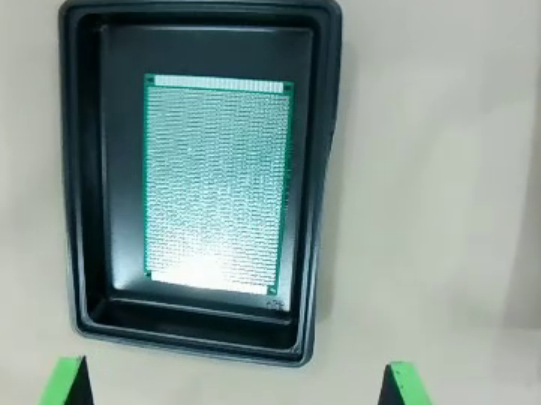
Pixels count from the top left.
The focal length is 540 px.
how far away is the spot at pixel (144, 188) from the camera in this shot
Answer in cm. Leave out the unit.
29.5
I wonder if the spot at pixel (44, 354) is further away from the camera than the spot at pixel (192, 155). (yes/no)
yes
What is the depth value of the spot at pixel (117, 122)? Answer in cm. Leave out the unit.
28.7
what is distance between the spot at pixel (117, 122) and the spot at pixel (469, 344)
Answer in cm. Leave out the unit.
24.2
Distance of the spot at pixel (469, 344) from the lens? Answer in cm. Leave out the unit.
29.9
